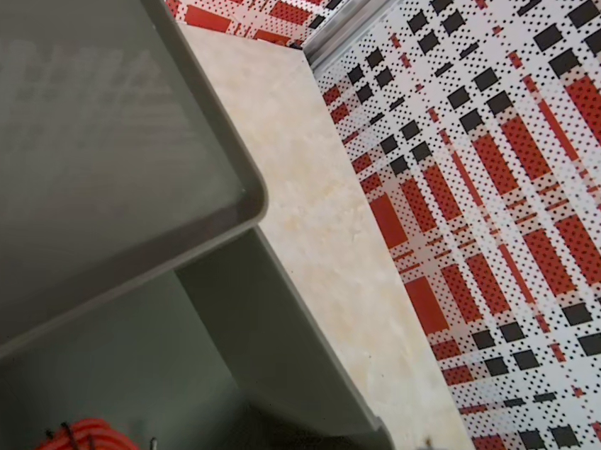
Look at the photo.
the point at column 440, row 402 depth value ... 581 millimeters
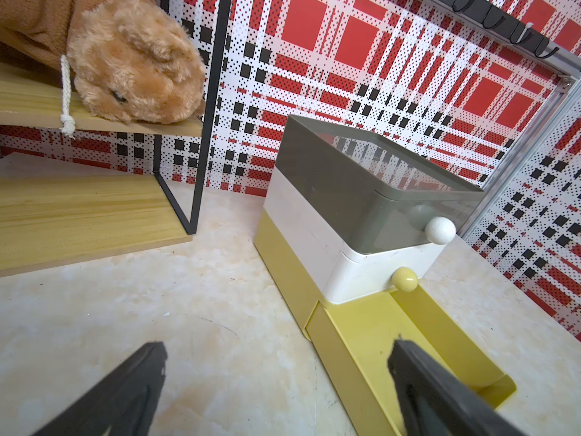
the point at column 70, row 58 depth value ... 211 millimeters
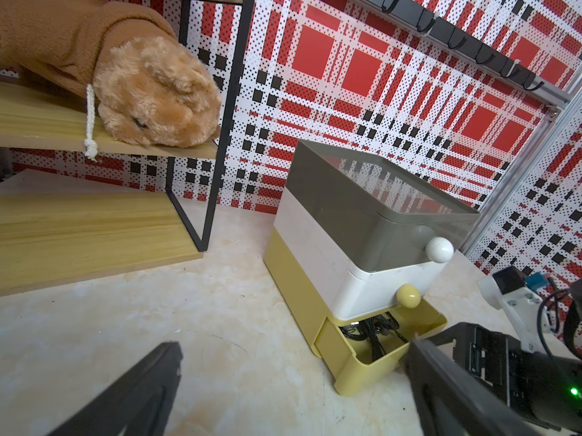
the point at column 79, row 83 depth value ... 249 millimeters
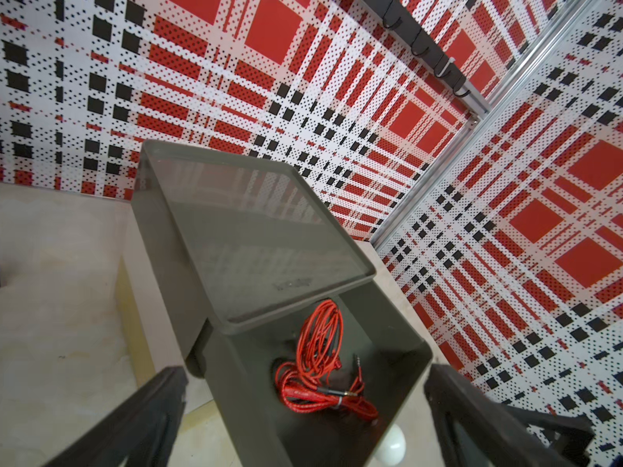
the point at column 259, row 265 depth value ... 220 millimeters
